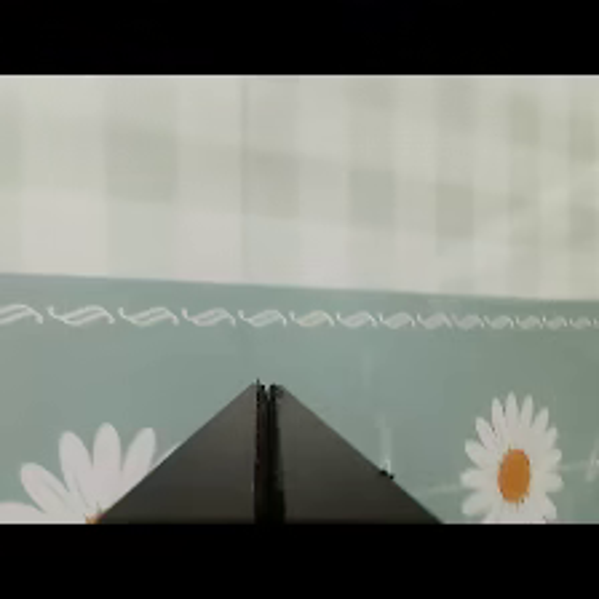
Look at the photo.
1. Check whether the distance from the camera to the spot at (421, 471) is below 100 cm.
yes
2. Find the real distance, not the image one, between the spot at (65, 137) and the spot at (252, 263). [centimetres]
about 12 cm
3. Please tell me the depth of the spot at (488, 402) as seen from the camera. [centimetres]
about 47 cm
